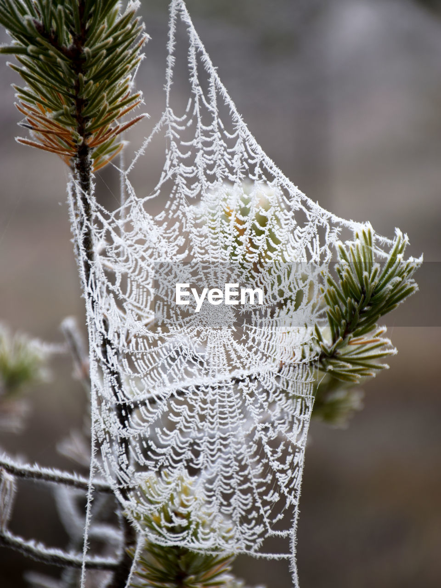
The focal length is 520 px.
[INFO] Euclidean the evergreen sprig at (357, 321)–the spot at pixel (220, 163): 12.9 centimeters.
[INFO] true distance the spot at pixel (70, 50) to the spot at pixel (99, 337): 12.2 centimeters.
[INFO] lens-to-evergreen sprig at (357, 321) distance: 24.1 centimeters.
[INFO] the spot at pixel (70, 50) distance to camera: 20.1 centimeters.
[INFO] measured depth of the spot at pixel (220, 163): 30.8 centimeters.
[INFO] the spot at pixel (282, 259) compared to the spot at pixel (99, 337), nearer: The spot at pixel (99, 337).
